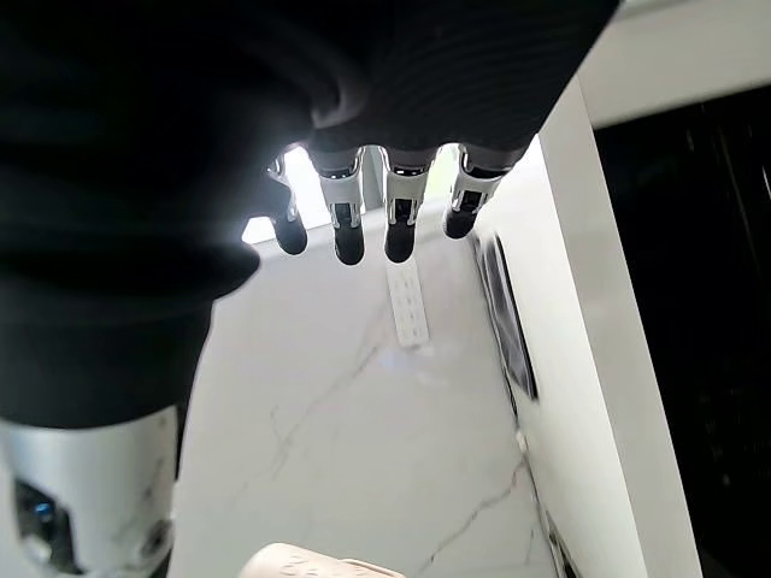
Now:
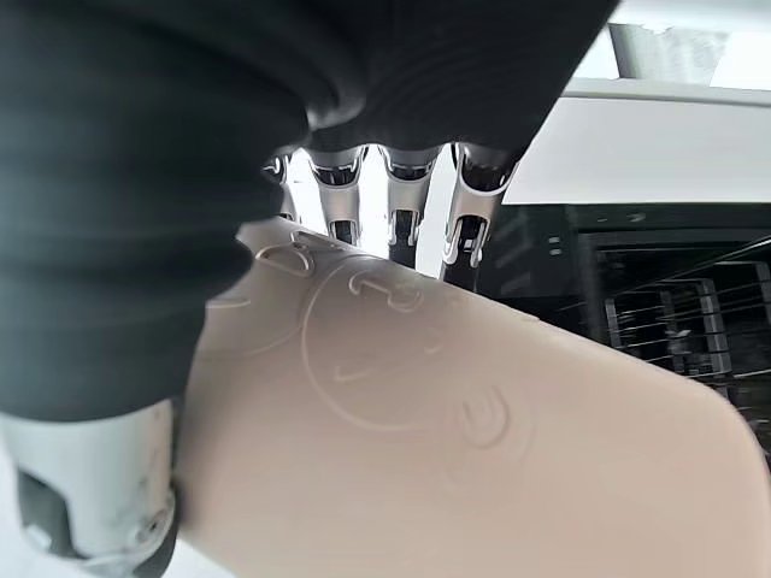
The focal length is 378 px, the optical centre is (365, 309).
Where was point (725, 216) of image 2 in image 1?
out of view
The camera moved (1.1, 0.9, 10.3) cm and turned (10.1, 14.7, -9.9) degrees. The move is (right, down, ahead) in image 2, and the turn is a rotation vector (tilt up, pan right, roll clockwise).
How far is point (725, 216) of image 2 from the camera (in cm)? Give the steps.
Same point in image 1: out of view, so can't triangulate
Depth by eye ≈ 34.1 cm
